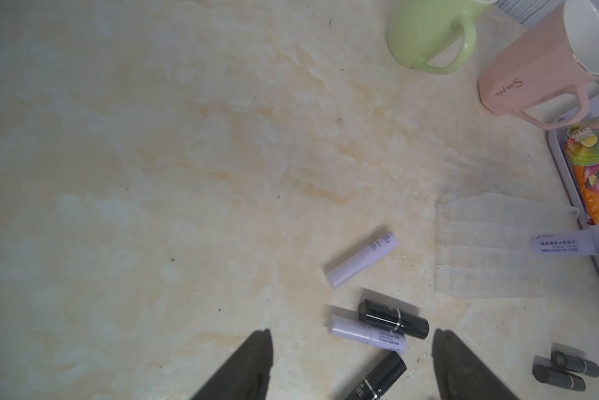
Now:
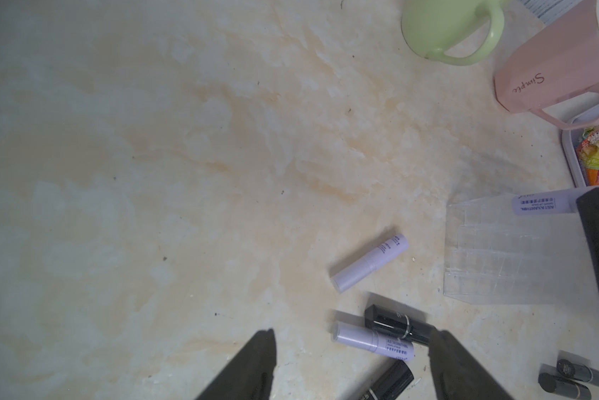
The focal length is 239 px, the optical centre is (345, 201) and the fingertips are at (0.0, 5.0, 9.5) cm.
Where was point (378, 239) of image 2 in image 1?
[369, 238]
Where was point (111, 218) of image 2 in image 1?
[124, 225]
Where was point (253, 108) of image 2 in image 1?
[250, 122]
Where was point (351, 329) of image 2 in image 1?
[346, 322]
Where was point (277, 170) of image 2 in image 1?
[273, 177]
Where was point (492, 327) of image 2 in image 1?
[484, 320]
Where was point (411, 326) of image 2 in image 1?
[402, 319]
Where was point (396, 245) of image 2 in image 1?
[386, 243]
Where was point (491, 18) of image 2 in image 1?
[464, 31]
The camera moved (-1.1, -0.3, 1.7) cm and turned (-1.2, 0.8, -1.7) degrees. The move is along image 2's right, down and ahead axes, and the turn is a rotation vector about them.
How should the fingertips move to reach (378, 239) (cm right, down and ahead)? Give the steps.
In image 1: (369, 238)
Lens distortion: small
With the camera's turn undone = (369, 238) rotated by (1.2, -0.8, 1.7) degrees = (365, 233)
Shift in x = 365 - 378 = -13 px
Pixels from centre = 365 - 345 = 20 px
Depth = (focal length · move right - pixels from centre · move ahead) / shift = (239 · (-1.1) - 20 · 1.7) / (-13) = (-262.9 - 34) / (-13) = -296.9 / (-13) = 22.8 cm
Right of the camera ≈ 3.2 cm
Down from the camera ≈ 3.4 cm
From the fingertips = (right, down, depth) - fingertips = (3.2, 3.4, 22.8) - (0.0, 5.0, 9.5) = (3.2, -1.6, 13.3) cm
Between the fingers? no
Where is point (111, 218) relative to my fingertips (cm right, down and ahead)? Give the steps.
In image 1: (124, 225)
Lens distortion: small
With the camera's turn undone = (124, 225) rotated by (1.2, -0.8, 1.7) degrees = (118, 214)
Shift in x = 118 - 111 = 7 px, too small to triangulate
Depth ≈ 16.3 cm
Right of the camera = (x - centre x) · depth / focal length = (111 - 345) · 16.3 / 239 = -16.0 cm
Down from the camera = (y - centre y) · depth / focal length = (218 - 201) · 16.3 / 239 = 1.2 cm
From the fingertips = (right, down, depth) - fingertips = (-16.0, 1.2, 16.3) - (0.0, 5.0, 9.5) = (-16.0, -3.8, 6.8) cm
Between the fingers? no
